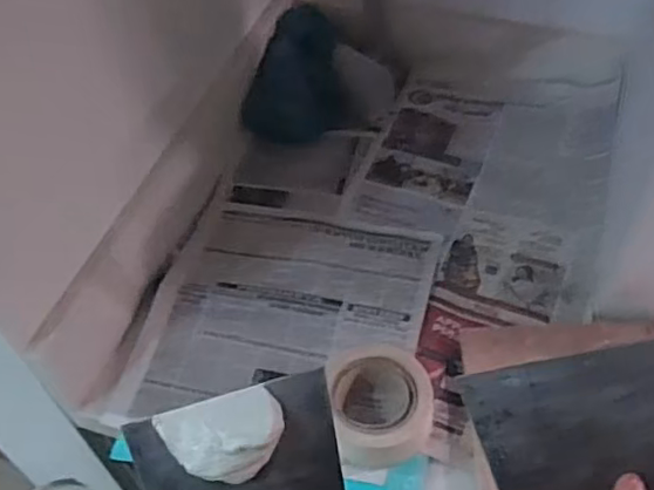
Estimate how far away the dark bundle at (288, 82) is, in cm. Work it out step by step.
Opposite edges: (296, 2), (296, 145)
Real size ≈ 18.7 cm
Size in the image = 145 - 2 = 143 px
Focal length ≈ 720 px
Depth = focal length × real size / size in the image = 720 × 18.7 / 143 = 94.2 cm
